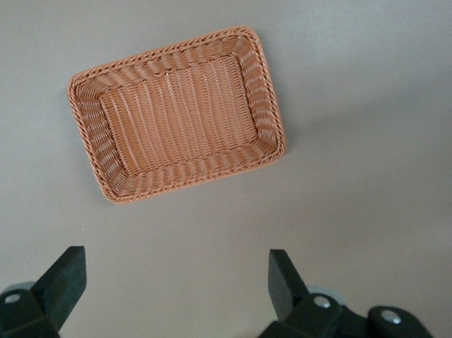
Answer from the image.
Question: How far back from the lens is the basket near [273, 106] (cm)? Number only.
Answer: 54.1

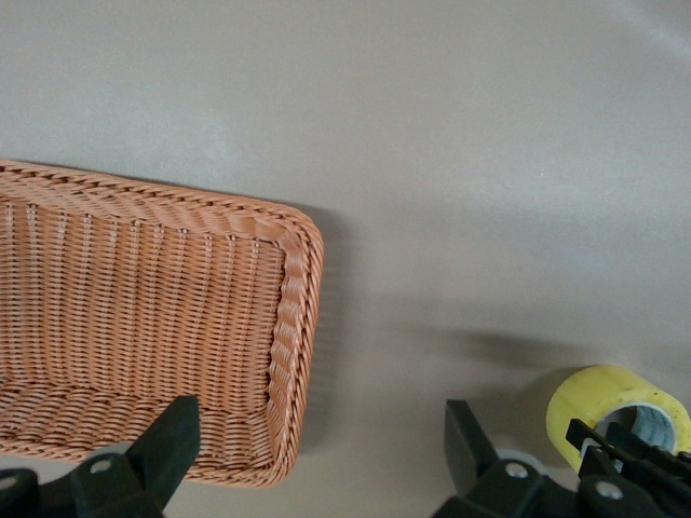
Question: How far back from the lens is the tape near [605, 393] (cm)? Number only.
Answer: 37.5

